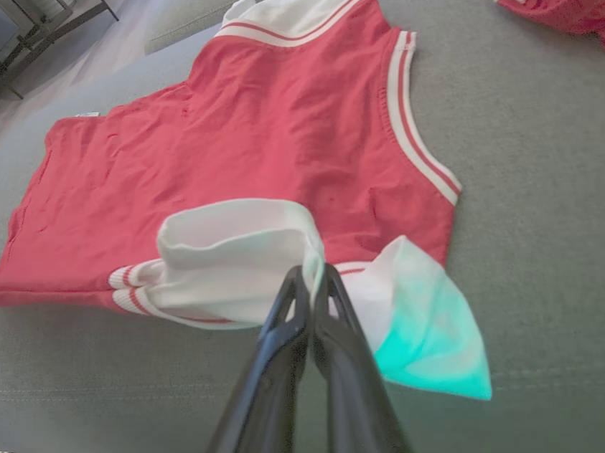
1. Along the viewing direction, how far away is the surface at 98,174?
349 mm
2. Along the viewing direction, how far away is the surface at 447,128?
228 mm
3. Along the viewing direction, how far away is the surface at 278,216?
115 mm
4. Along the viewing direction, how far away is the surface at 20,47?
2476 mm
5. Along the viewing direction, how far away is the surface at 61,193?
358 mm
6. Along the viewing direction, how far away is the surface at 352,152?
239 mm
